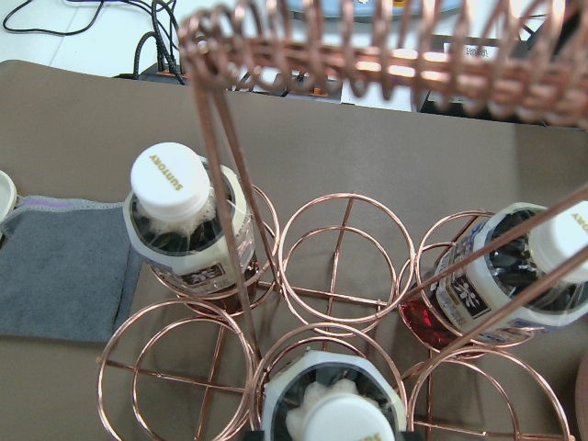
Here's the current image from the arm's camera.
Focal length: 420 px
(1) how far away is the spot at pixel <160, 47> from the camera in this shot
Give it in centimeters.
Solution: 54.6 cm
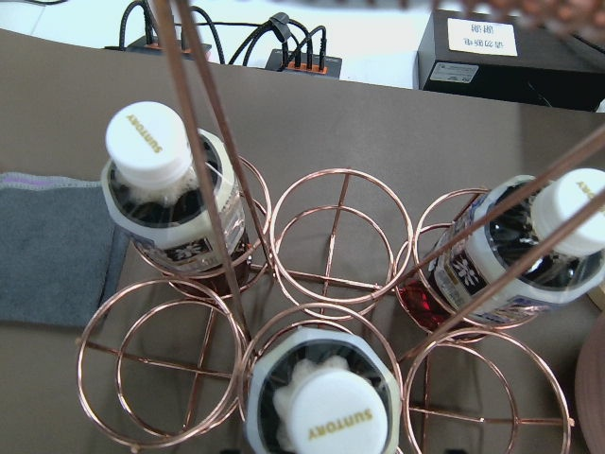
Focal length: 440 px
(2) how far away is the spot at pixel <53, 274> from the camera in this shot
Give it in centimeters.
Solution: 35.1 cm
